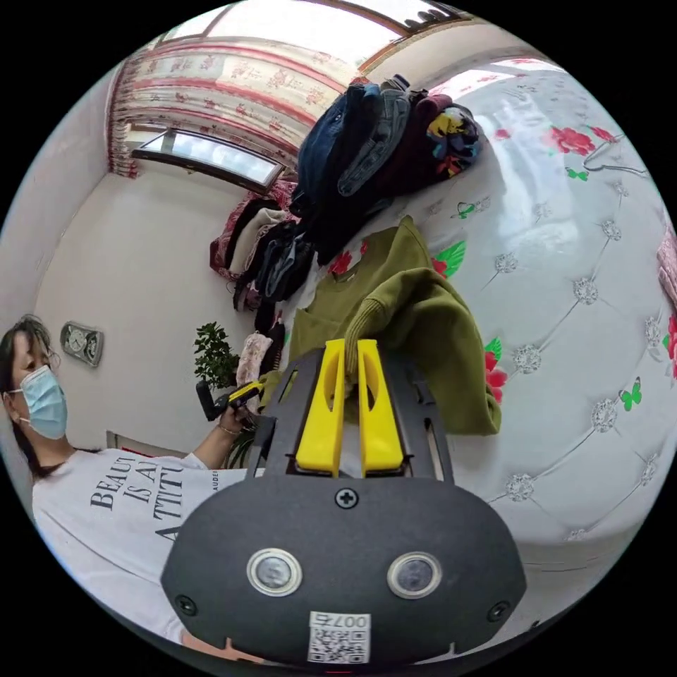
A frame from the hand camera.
**Question:** camera to the point at 352,290 distance pls
**Answer:** 1.8 ft

**Question:** What's the distance to the point at 302,288 from the camera position?
**Answer:** 3.3 ft

**Question:** Between the point at 205,191 and the point at 240,178, which is further from where the shot was taken?
**Answer:** The point at 205,191

**Question:** which is nearer, the point at 470,192 or the point at 221,221
**Answer:** The point at 470,192

**Question:** From the camera, how far is the point at 183,253?
**Answer:** 4.9 ft

